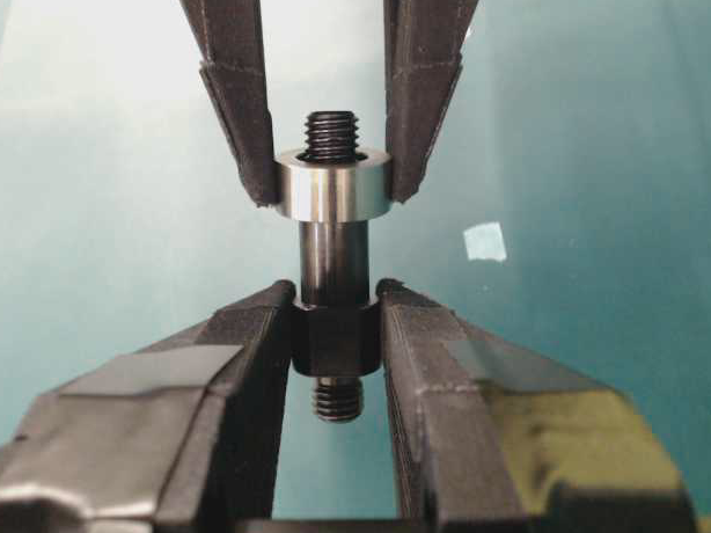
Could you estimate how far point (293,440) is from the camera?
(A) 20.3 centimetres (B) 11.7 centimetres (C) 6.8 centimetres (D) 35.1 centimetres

A

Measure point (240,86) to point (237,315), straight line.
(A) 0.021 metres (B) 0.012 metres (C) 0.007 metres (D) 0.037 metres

D

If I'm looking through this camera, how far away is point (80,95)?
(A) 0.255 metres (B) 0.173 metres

A

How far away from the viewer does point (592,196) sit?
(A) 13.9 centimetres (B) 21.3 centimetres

B

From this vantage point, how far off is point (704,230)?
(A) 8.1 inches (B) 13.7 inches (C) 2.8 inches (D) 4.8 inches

A

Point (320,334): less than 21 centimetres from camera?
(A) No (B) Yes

B

